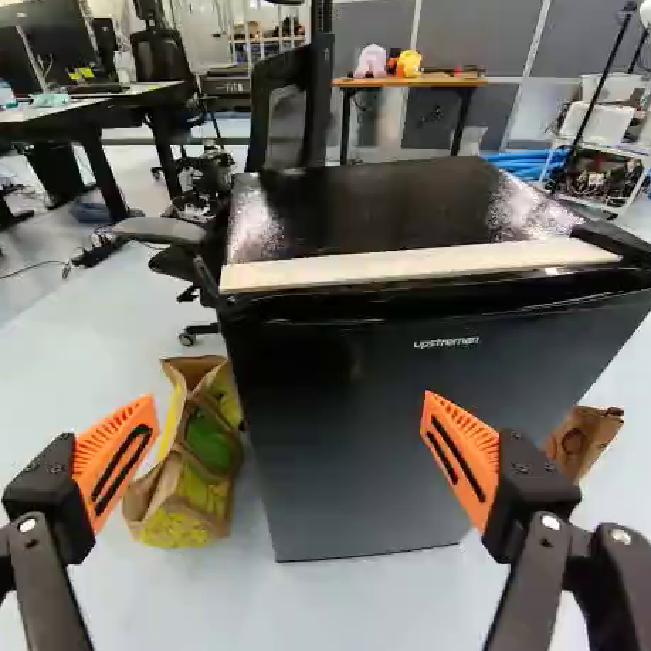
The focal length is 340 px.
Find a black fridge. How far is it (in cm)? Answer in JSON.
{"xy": [386, 400], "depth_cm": 41.8}
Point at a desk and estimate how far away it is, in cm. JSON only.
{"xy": [31, 114], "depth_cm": 136.1}
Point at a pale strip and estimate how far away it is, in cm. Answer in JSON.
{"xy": [414, 267], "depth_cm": 34.9}
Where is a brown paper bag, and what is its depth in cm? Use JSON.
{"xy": [586, 436], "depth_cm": 78.9}
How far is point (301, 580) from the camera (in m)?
0.812
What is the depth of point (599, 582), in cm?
9.7
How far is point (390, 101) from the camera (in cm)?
285.1
